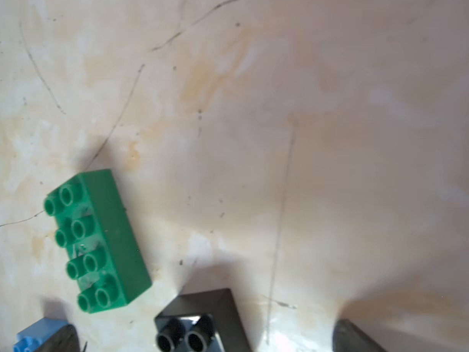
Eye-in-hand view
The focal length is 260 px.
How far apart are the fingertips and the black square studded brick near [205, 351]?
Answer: approximately 0.007 meters
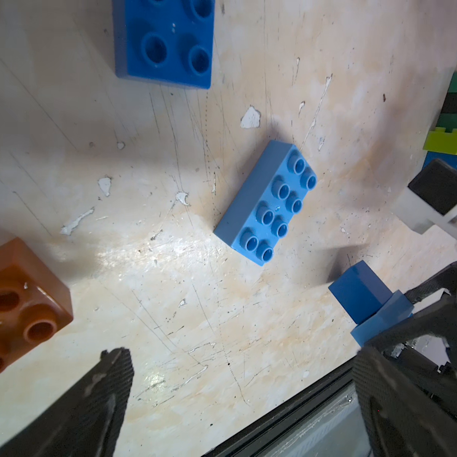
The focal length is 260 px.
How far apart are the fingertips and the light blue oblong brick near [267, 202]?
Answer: approximately 0.077 meters
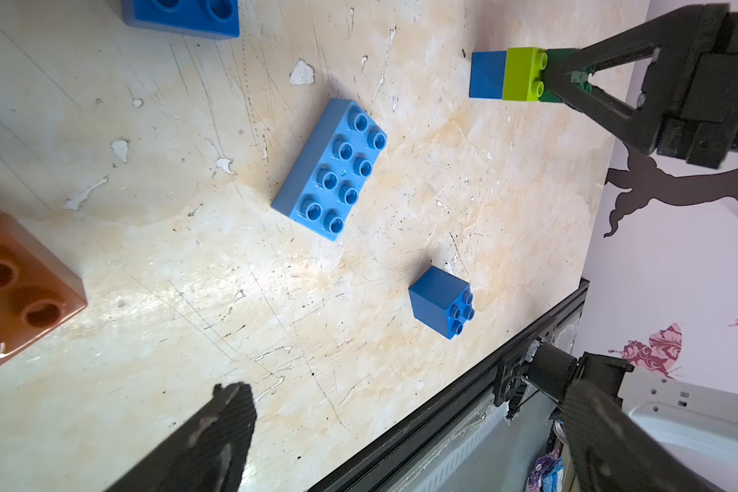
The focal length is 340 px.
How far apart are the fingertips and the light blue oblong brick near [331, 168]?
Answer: approximately 0.108 meters
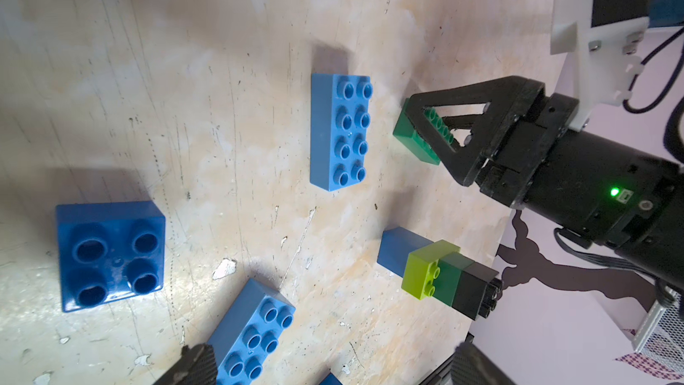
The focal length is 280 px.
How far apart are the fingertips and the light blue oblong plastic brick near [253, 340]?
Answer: approximately 0.083 meters
